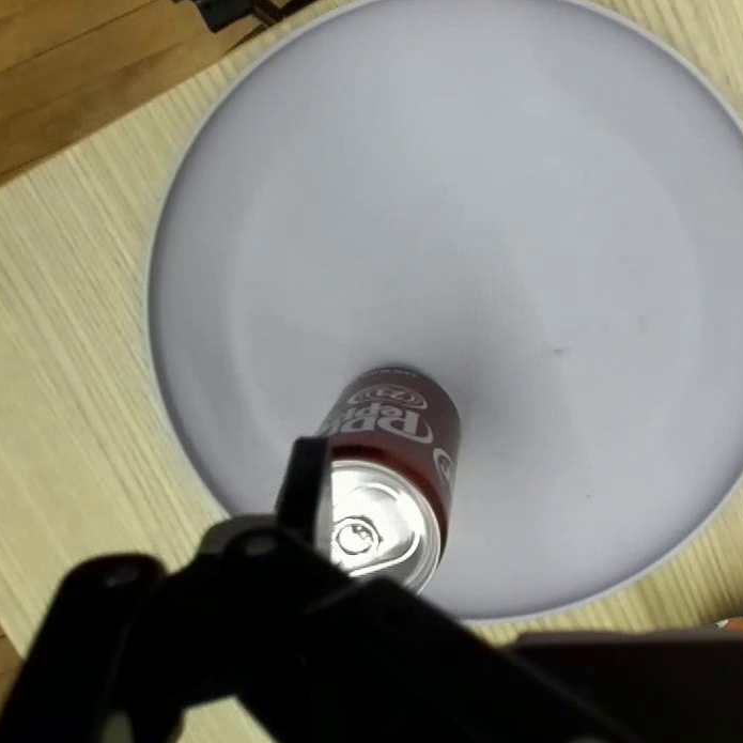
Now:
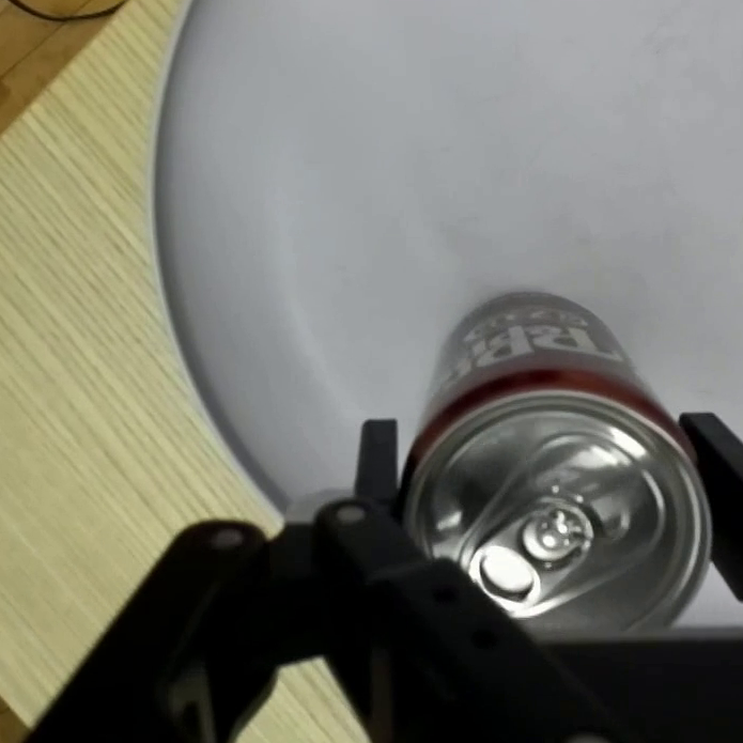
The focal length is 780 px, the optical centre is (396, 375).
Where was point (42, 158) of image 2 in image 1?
[72, 185]
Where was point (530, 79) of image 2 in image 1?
[430, 226]
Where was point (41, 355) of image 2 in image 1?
[42, 324]
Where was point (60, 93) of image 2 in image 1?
[96, 143]
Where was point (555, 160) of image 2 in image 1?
[435, 283]
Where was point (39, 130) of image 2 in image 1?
[74, 165]
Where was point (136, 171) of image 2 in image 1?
[142, 213]
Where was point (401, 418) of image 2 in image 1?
[297, 428]
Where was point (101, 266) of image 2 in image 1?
[102, 273]
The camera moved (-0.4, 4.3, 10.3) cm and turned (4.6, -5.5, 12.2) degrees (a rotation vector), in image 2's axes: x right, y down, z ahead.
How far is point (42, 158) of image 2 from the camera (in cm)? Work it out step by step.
Match in image 1: (72, 185)
Lens distortion: small
Without the rotation = (72, 185) rotated by (-4.6, 5.5, -12.2) degrees = (135, 316)
Disparity in y = 316 − 158 = 158 px
Pixels from centre = 316 − 375 = -59 px
Depth = (focal length × move down − pixels from centre × move ahead) / disparity = (780 × 4.3 − (-59) × 10.3) / 158 = (3354 − (-607.7)) / 158 = 3961.7 / 158 = 25.1 cm
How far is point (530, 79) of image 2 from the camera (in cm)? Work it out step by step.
Match in image 1: (430, 226)
Lens distortion: small
Without the rotation = (430, 226) rotated by (-4.6, 5.5, -12.2) degrees = (479, 277)
Disparity in y = 277 − 79 = 198 px
Pixels from centre = 277 − 375 = -98 px
Depth = (focal length × move down − pixels from centre × move ahead) / disparity = (780 × 4.3 − (-98) × 10.3) / 198 = (3354 − (-1009.4)) / 198 = 4363.4 / 198 = 22.0 cm
